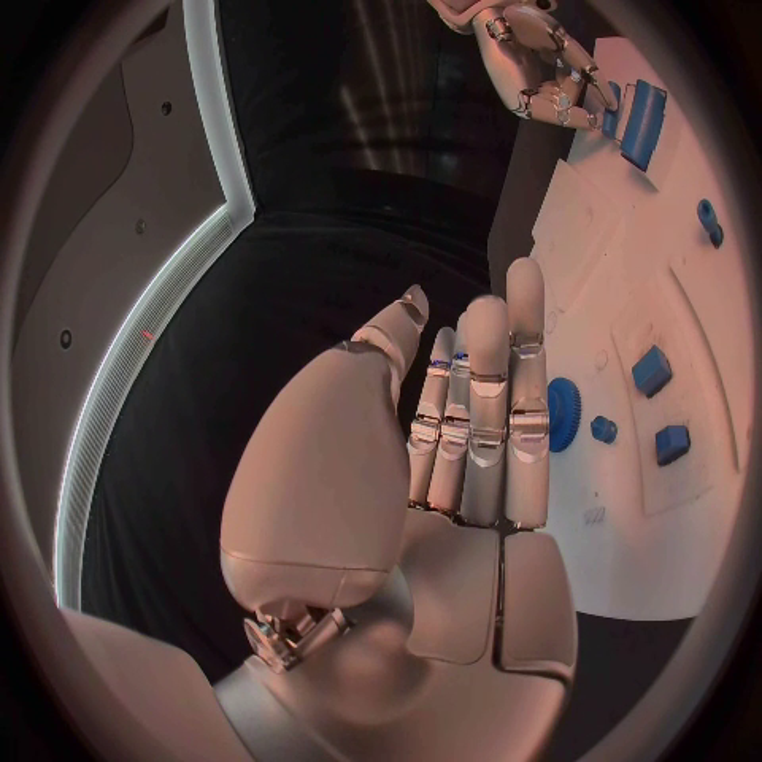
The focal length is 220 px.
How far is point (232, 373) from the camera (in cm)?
82.1
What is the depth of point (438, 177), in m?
0.90
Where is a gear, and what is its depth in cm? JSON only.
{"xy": [562, 416], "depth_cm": 15.9}
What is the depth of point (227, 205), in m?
1.20
